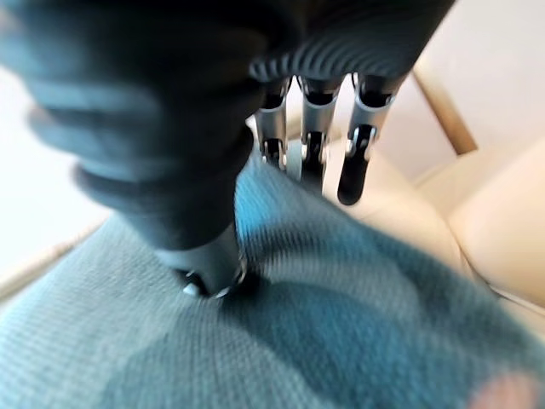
Operator: Can you measure point (299,287) to point (218,202)?
(A) 136 millimeters
(B) 64 millimeters
(C) 288 millimeters
Robot: B
Operator: depth of point (314,176) relative to point (299,287), how much more
(A) 64 millimeters
(B) 35 millimeters
Robot: A
Operator: Of point (197,360) and point (60,279), is the latter farther from the camera?
(A) No
(B) Yes
Robot: B
